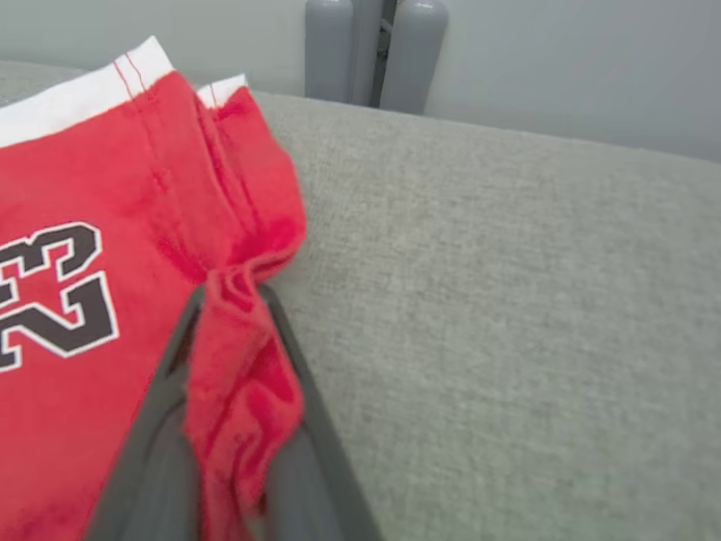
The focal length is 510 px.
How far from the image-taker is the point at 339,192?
148 millimetres

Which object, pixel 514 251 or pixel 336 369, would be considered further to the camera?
pixel 514 251

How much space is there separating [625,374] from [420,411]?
0.052 metres

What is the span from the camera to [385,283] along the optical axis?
0.468 ft

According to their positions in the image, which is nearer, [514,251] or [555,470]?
[555,470]

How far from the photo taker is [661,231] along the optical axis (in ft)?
0.512

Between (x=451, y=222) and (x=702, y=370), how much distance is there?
2.76 inches

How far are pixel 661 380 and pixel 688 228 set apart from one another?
44mm

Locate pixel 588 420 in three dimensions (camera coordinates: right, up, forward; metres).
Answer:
(0.052, -0.035, 0.133)

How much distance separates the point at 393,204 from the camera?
0.149m

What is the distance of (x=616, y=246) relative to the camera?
15.3cm

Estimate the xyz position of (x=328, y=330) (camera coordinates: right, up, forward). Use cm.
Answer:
(-0.8, -1.5, 13.3)

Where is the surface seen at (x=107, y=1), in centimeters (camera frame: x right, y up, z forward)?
(-19.7, 21.4, 36.8)

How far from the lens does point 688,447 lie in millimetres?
134

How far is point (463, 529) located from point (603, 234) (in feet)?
0.282

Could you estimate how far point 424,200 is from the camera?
15.0 cm

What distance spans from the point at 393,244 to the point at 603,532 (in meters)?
0.079

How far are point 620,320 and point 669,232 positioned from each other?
0.096ft

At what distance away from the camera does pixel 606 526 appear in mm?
119

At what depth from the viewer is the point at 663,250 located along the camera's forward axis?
0.155 m
